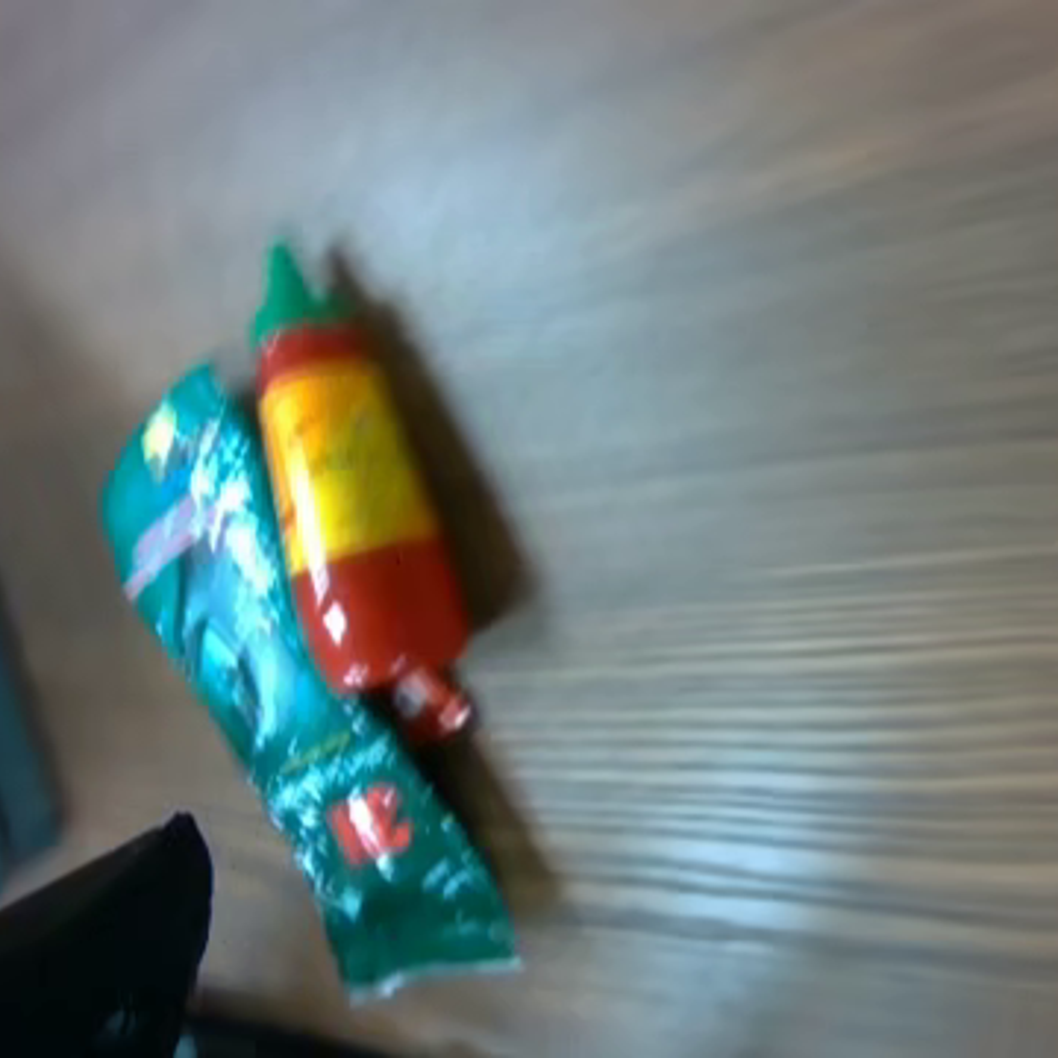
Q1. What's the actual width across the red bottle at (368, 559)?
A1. 5.4 centimetres

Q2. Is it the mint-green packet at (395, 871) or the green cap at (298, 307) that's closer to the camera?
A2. the green cap

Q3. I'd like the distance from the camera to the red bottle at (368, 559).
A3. 35.5 centimetres

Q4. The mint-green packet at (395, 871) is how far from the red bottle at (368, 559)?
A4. 16.6 centimetres

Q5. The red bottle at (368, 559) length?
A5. 20.4 centimetres

